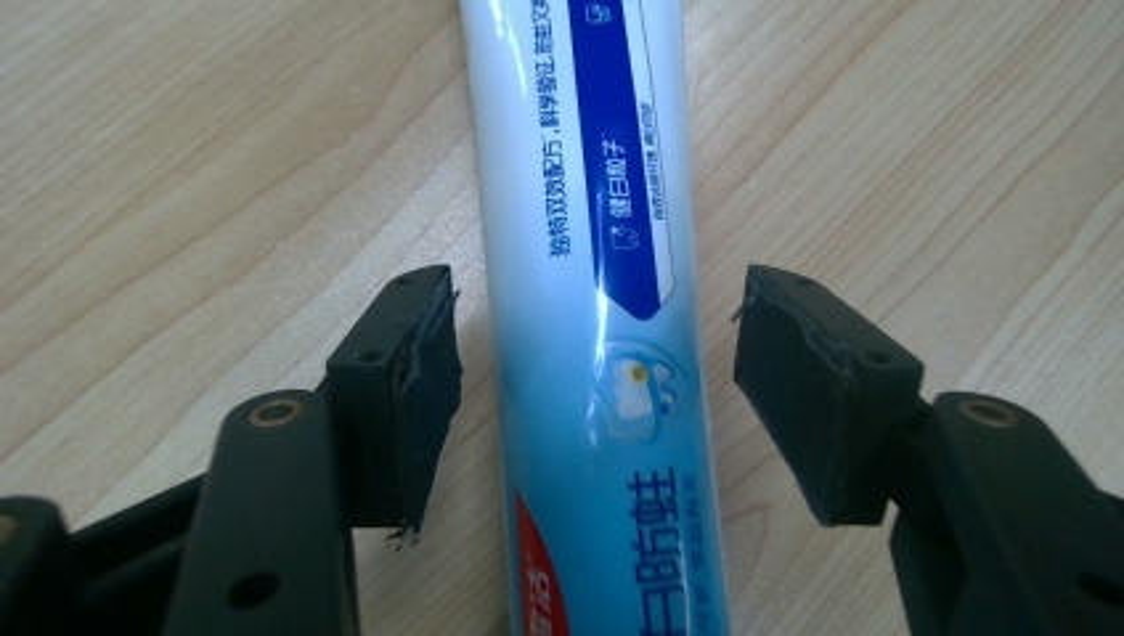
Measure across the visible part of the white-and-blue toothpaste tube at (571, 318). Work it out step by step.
Real span ≈ 3.6 cm
Edges: (494, 324), (692, 309)
Span in the image = √((692 − 494)² + (324 − 309)²) = 199 px
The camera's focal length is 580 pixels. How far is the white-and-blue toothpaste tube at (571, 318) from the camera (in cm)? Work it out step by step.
Distance from the camera = focal length × real span / span in the image = 580 × 3.6 / 199 = 10.5 cm
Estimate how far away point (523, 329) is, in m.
0.106
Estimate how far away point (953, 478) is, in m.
0.062
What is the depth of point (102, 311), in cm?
12.1
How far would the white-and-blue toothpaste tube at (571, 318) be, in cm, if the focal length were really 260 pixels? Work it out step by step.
Distance from the camera = focal length × real span / span in the image = 260 × 3.6 / 199 = 4.7 cm
